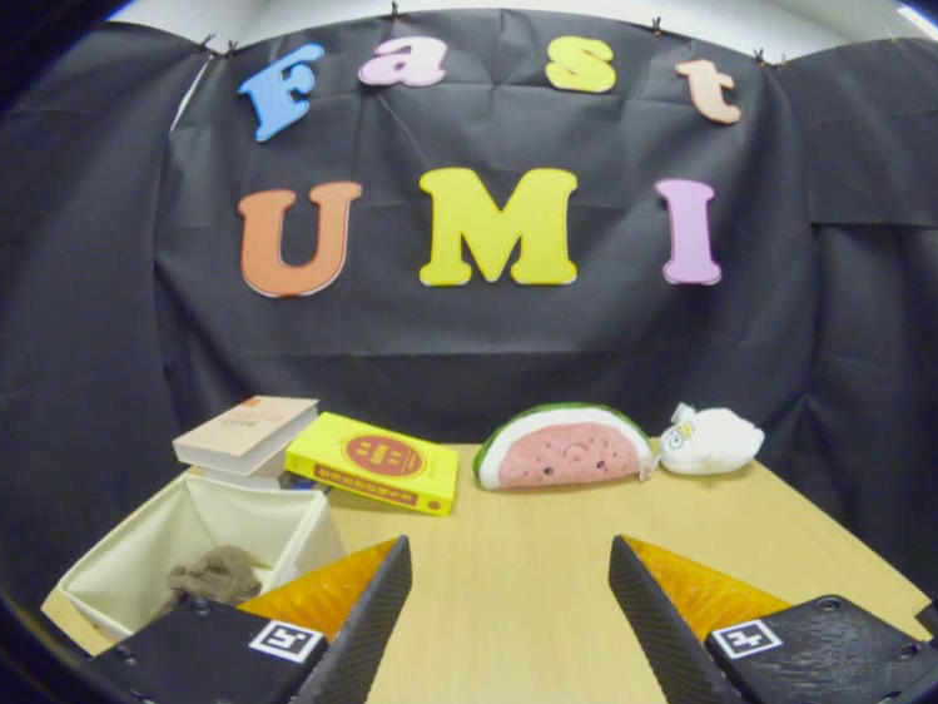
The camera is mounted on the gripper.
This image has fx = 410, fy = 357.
Input: Where along the depth axis is the wooden table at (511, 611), counting from the camera?
Output: roughly 36.1 centimeters
Input: How far back from the lens is the watermelon-slice plush at (564, 449)?
Output: roughly 62.6 centimeters
Input: From the camera's point of view, is the tan book at (248, 434) or the small white plush at (708, 441) farther away?
Output: the small white plush
Input: I want to know how far the yellow book at (375, 462) is from the small white plush at (708, 441).
Output: roughly 55.4 centimeters
